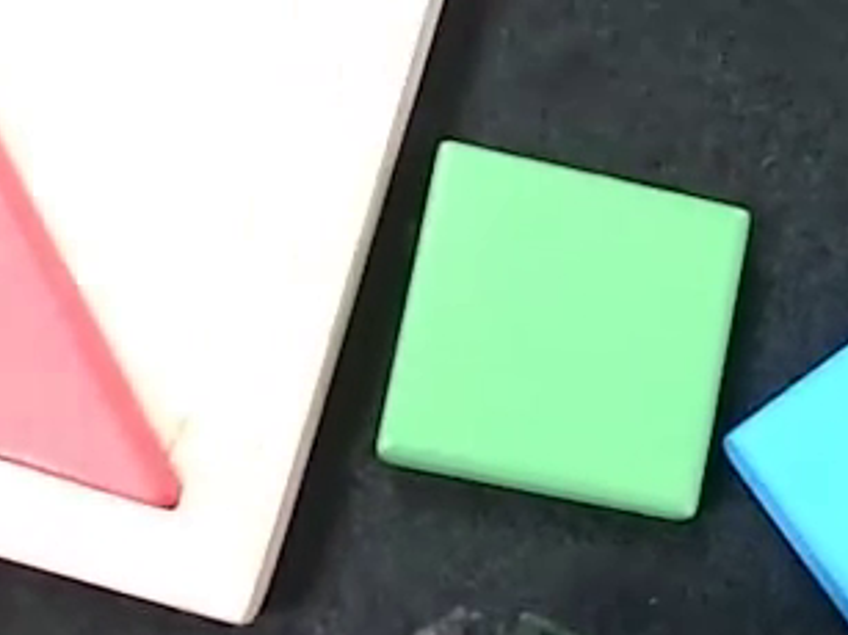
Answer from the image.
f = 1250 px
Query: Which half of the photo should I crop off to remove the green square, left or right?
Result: right
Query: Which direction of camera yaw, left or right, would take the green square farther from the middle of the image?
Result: left
